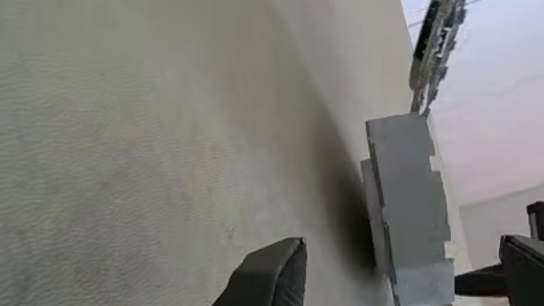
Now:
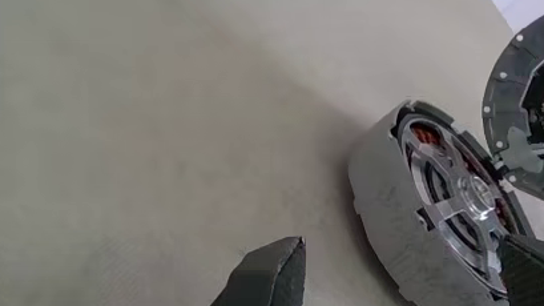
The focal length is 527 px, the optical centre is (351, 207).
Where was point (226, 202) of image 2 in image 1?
[224, 144]
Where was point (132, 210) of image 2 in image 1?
[149, 106]
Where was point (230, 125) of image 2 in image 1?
[240, 78]
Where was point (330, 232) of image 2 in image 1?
[296, 216]
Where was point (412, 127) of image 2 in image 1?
moved
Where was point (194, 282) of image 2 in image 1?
[185, 202]
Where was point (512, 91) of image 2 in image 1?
moved
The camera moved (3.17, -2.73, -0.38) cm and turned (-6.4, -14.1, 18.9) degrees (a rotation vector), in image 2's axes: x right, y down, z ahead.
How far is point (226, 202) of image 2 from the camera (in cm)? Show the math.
Match in image 1: (224, 144)
Lens distortion: small
Without the rotation = (224, 144) rotated by (6.4, 14.1, -18.9) degrees = (330, 110)
Disparity in x = 330 − 226 = 104 px
Pixels from centre = 330 − 351 = -21 px
Depth = (focal length × move right − pixels from centre × move ahead) / disparity = (527 × 3.17 − (-21) × (-0.38)) / 104 = (1670.59 − 7.98) / 104 = 1662.61 / 104 = 16.0 cm
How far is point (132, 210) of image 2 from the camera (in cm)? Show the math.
Match in image 1: (149, 106)
Lens distortion: small
Without the rotation = (149, 106) rotated by (6.4, 14.1, -18.9) degrees = (253, 101)
Disparity in x = 253 − 132 = 121 px
Pixels from centre = 253 − 351 = -98 px
Depth = (focal length × move right − pixels from centre × move ahead) / disparity = (527 × 3.17 − (-98) × (-0.38)) / 121 = (1670.59 − 37.24) / 121 = 1633.35 / 121 = 13.5 cm
